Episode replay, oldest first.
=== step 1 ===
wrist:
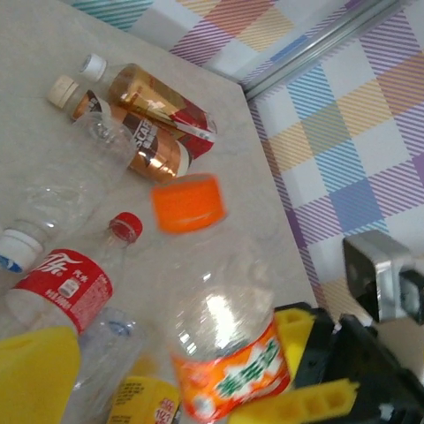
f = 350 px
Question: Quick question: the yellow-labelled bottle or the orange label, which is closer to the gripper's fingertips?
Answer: the orange label

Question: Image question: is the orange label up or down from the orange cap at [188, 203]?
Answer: down

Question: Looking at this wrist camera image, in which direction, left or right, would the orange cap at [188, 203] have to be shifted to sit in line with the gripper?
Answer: right

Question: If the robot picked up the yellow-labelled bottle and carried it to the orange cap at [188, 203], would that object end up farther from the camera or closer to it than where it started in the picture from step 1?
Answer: closer

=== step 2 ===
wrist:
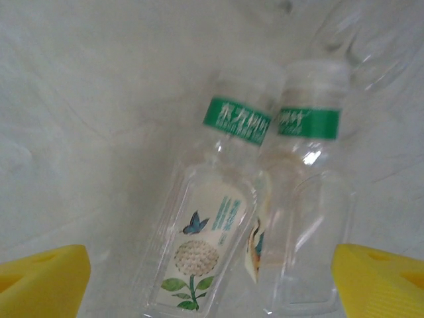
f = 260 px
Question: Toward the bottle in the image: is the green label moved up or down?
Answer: down

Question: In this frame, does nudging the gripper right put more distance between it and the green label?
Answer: no

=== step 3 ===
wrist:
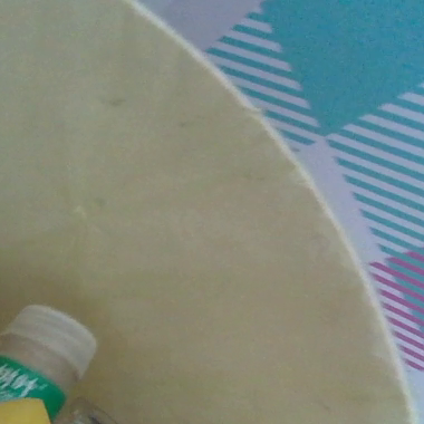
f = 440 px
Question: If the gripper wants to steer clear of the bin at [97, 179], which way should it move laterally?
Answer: right

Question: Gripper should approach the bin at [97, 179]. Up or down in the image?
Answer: up

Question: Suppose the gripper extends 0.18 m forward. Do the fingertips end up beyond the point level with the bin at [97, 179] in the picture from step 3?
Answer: yes

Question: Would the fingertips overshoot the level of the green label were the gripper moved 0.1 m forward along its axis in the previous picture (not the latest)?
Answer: yes

